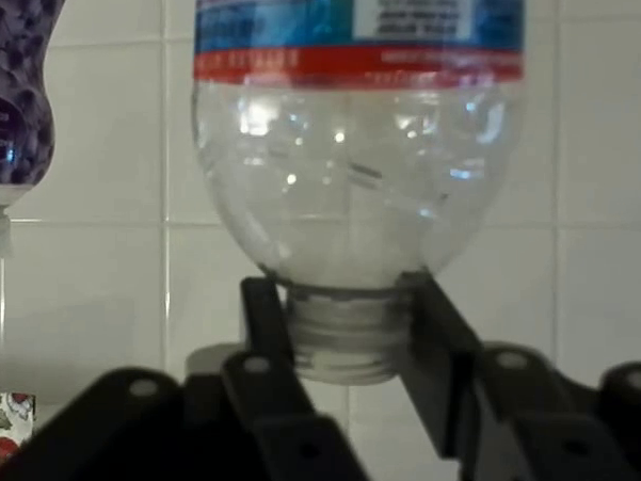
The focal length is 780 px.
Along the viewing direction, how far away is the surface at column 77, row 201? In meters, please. 0.462 m
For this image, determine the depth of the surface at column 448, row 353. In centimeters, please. 14.3 cm
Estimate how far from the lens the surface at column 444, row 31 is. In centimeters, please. 13.6 cm
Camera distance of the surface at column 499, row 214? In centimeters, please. 44.0 cm
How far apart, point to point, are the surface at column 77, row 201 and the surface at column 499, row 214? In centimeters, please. 24.4 cm
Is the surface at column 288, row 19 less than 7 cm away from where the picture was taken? no
